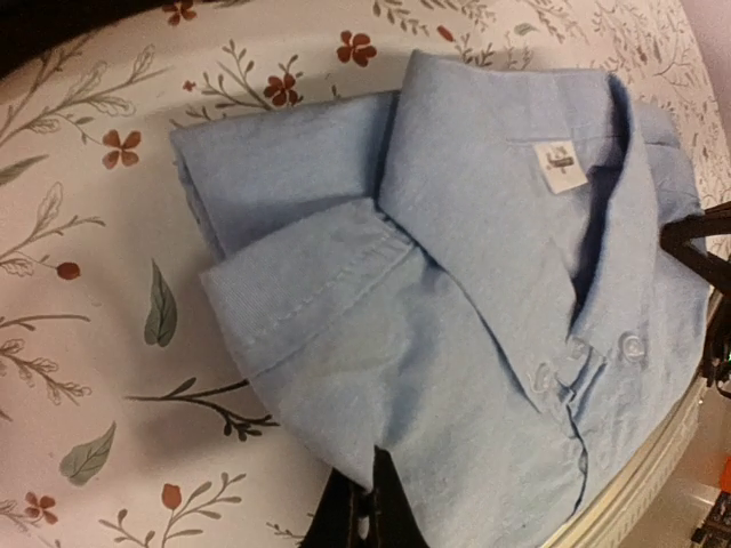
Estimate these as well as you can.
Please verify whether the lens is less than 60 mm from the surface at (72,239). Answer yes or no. no
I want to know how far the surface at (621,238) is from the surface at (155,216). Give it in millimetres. 180 mm
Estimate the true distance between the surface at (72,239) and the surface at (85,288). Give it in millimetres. 16 mm
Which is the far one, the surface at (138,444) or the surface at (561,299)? the surface at (561,299)
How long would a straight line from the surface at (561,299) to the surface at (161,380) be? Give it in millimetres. 143 mm
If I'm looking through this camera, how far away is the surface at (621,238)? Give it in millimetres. 143 mm
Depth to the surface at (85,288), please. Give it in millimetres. 101 mm
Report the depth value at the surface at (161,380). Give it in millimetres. 111 mm
